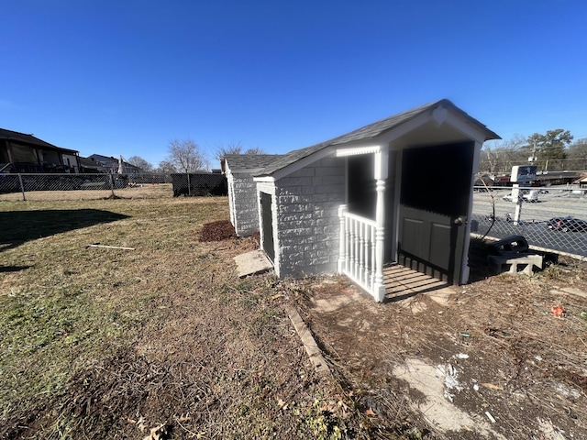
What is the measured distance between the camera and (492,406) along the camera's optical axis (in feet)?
6.25

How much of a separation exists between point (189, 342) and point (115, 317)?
4.11 feet

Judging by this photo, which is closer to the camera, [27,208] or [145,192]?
[27,208]

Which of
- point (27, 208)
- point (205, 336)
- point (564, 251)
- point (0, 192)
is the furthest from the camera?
point (0, 192)

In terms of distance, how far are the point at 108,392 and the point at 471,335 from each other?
3559 millimetres

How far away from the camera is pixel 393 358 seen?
2.42 m

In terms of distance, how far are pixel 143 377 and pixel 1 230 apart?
9.79 meters

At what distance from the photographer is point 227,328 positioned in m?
2.97

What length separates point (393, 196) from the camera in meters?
4.55

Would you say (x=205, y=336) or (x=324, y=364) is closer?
(x=324, y=364)

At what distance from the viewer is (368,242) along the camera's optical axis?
3705 millimetres

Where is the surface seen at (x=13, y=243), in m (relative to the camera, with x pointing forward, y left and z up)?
(6.62, 7.38, -0.62)

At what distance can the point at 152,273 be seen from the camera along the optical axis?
4.68 m

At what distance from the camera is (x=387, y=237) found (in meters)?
4.73

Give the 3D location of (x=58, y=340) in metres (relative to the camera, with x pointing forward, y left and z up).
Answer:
(2.79, 2.61, -1.34)

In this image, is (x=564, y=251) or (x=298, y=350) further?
(x=564, y=251)

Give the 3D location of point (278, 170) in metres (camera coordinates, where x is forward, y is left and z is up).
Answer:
(3.82, 0.23, 0.75)

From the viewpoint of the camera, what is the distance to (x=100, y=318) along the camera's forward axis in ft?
10.6

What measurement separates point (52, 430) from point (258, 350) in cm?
158

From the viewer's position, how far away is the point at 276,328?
2943 millimetres

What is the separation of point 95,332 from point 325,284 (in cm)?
306

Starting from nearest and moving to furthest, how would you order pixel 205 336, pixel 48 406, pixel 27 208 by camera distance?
pixel 48 406 → pixel 205 336 → pixel 27 208

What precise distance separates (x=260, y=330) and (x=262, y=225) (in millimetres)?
2872
